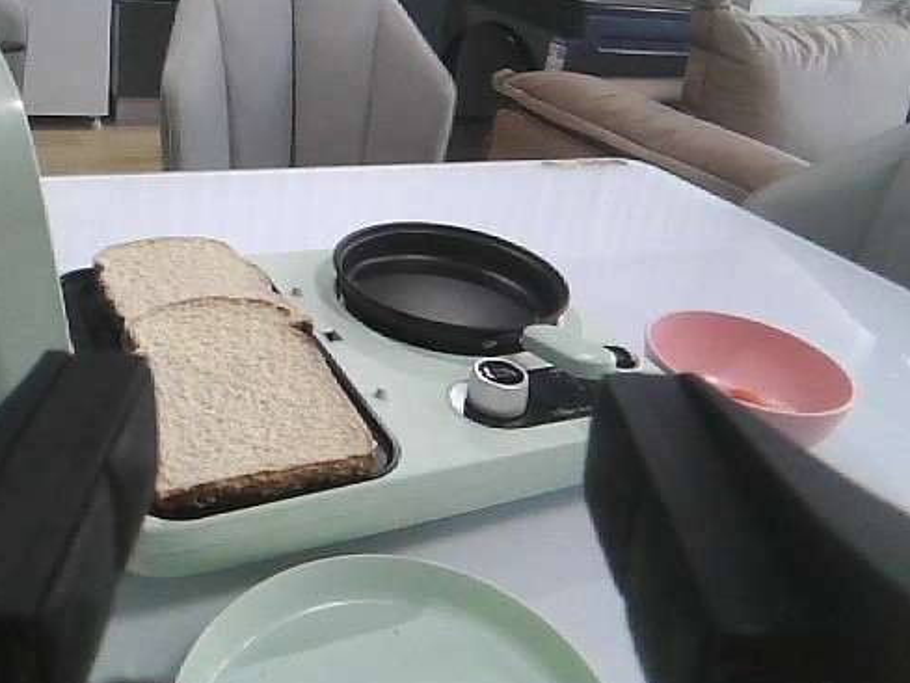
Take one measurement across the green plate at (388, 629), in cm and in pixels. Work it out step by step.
True size: about 15.6 cm
Opposite edges: (207, 625), (553, 625)
Size in pixels = 553 - 207 = 346 px
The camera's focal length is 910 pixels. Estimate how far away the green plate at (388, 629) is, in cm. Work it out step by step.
Distance from the camera = focal length * true size / size in pixels = 910 * 15.6 / 346 = 41.0 cm
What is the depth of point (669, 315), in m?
0.66
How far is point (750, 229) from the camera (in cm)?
104.3
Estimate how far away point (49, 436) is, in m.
0.09
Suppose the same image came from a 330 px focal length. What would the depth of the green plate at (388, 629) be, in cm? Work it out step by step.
Distance from the camera = focal length * true size / size in pixels = 330 * 15.6 / 346 = 14.9 cm
